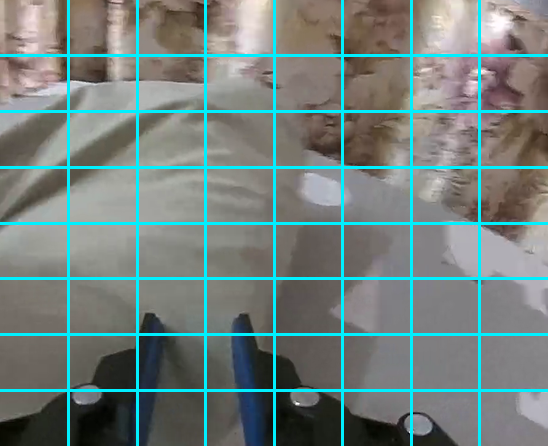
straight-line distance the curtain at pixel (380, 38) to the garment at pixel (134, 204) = 40 centimetres
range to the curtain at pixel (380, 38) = 42 centimetres
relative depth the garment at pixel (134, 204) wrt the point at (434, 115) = -28 centimetres
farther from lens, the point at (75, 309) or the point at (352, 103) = the point at (352, 103)
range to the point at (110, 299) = 12 centimetres
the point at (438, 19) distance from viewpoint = 39 centimetres
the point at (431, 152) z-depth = 46 centimetres
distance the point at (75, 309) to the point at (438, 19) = 48 centimetres
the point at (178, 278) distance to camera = 13 centimetres
